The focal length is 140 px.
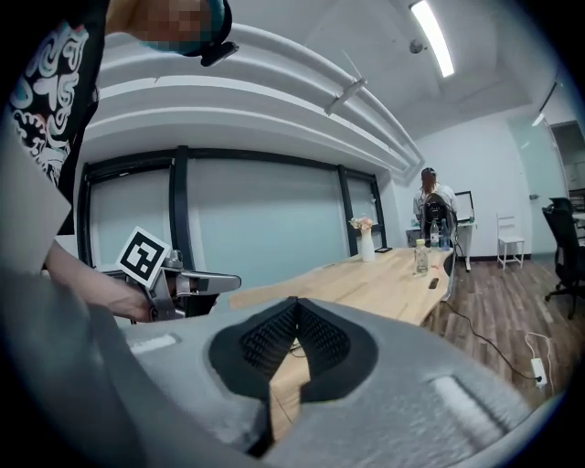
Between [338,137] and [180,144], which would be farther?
[338,137]

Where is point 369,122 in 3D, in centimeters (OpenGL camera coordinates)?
(77.8, 111.5, -111.6)

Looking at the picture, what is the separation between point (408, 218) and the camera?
2300mm

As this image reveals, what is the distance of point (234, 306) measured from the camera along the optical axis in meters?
0.560

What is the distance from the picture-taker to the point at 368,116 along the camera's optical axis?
3.548 feet

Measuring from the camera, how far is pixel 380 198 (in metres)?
2.135

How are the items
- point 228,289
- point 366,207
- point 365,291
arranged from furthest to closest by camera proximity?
1. point 366,207
2. point 365,291
3. point 228,289

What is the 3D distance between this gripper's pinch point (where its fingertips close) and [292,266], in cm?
123.2

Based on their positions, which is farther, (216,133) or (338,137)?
(338,137)

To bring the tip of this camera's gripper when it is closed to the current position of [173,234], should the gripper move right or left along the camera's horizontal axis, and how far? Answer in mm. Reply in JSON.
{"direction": "left", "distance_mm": 819}

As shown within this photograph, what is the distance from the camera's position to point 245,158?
1.111 m

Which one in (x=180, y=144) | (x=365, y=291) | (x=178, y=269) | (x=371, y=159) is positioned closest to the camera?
(x=178, y=269)

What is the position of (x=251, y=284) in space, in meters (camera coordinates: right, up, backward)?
(-0.363, -0.461, -1.096)

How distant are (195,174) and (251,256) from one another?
82.3 centimetres

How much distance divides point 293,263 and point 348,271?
615 millimetres

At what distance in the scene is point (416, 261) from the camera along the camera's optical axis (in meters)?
0.523

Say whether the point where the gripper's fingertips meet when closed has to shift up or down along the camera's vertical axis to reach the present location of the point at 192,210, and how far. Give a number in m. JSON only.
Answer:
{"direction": "up", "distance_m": 0.202}

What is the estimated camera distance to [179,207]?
782 millimetres

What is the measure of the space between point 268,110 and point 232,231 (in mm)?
1018

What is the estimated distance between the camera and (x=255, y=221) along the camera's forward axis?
3.801 feet

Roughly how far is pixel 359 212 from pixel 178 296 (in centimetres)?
215.0

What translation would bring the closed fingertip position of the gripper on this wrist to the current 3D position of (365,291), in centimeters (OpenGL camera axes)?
(30.9, -20.9, -42.2)

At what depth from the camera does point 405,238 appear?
2.110 m

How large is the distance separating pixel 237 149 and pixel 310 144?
2.155 feet

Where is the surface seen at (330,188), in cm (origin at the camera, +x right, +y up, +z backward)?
(44.5, 51.9, -165.8)

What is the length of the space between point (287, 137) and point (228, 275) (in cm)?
115.2

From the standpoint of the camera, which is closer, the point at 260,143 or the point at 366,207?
the point at 260,143
